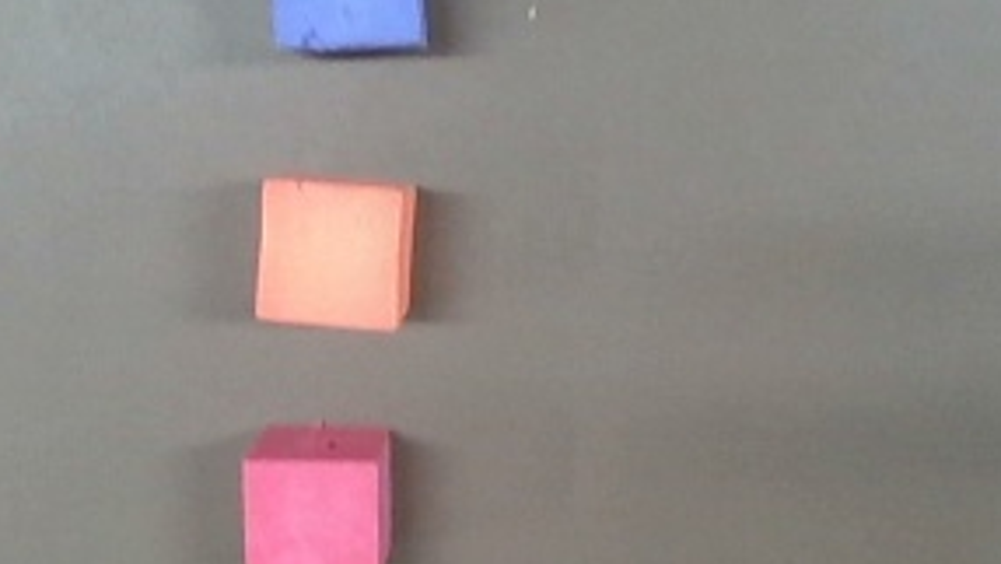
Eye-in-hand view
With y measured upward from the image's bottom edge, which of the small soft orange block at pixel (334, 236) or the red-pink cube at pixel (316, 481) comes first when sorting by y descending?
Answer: The small soft orange block.
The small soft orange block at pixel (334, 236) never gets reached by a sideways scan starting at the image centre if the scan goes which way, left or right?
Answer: Right.
